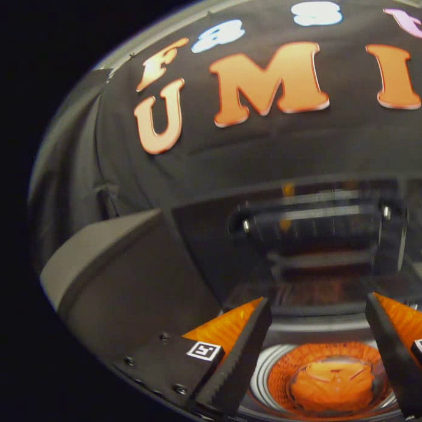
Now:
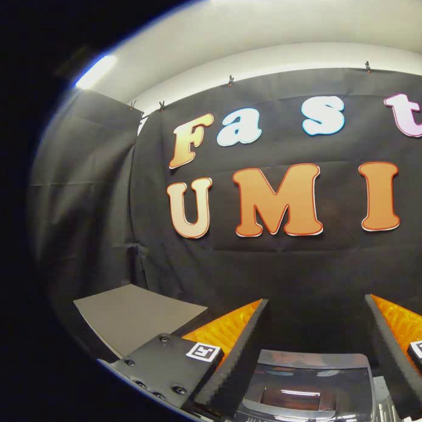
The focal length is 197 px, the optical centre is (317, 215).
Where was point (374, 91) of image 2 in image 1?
[371, 4]
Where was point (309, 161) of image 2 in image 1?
[305, 41]
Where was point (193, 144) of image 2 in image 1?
[164, 63]
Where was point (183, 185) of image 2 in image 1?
[151, 99]
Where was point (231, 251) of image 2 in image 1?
[210, 150]
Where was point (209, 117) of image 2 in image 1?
[183, 40]
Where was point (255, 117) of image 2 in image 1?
[237, 24]
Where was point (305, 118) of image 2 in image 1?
[296, 15]
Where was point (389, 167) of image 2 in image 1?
[400, 52]
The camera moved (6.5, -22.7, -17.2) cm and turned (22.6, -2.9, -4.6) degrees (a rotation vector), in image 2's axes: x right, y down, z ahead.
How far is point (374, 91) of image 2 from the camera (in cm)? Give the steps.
Same point in image 1: (371, 4)
Lens distortion: too large to triangulate
Depth ≈ 81.2 cm
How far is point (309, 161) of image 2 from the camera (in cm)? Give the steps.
Same point in image 1: (305, 41)
Lens distortion: too large to triangulate
Depth ≈ 80.0 cm
